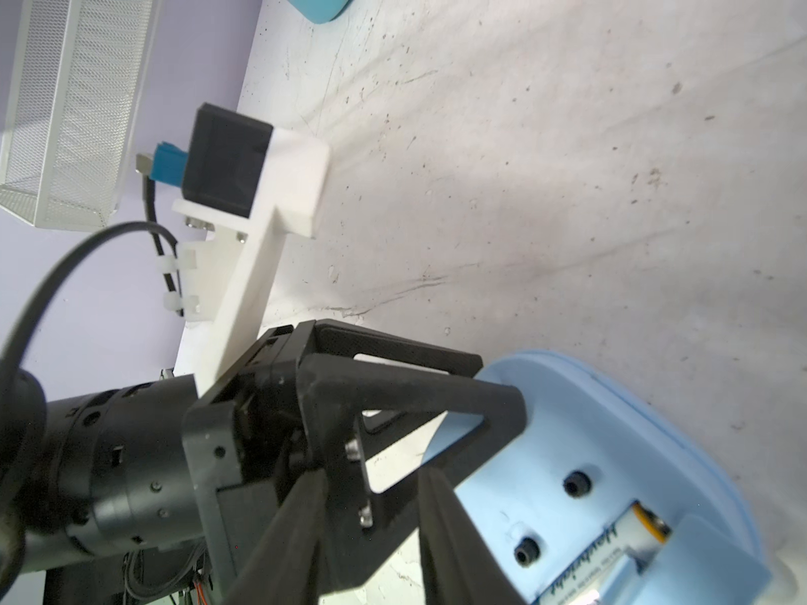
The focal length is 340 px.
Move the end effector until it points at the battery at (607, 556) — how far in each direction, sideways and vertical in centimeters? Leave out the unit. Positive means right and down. [7.1, 2.2]
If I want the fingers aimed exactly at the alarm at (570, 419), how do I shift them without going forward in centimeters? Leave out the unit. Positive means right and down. [6.7, -0.3]
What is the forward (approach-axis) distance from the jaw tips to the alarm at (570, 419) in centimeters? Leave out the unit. 2.2
